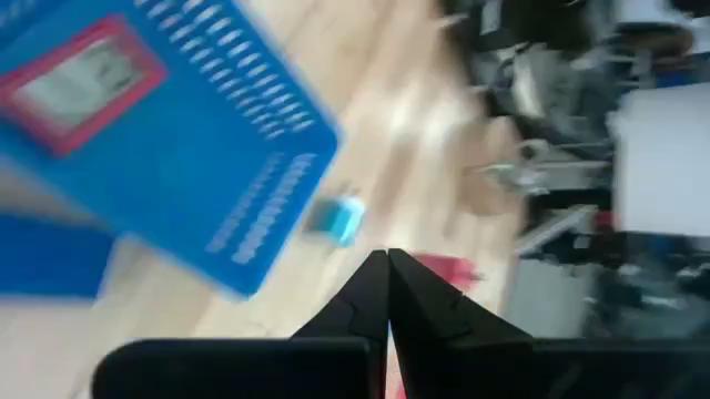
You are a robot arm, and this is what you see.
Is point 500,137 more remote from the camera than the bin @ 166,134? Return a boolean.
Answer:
True
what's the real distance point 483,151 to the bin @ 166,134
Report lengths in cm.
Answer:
38.7
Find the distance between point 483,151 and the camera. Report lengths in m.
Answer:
0.470
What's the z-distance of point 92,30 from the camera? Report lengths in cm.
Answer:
16.1
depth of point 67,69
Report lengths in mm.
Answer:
154
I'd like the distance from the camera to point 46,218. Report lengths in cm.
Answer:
15.3
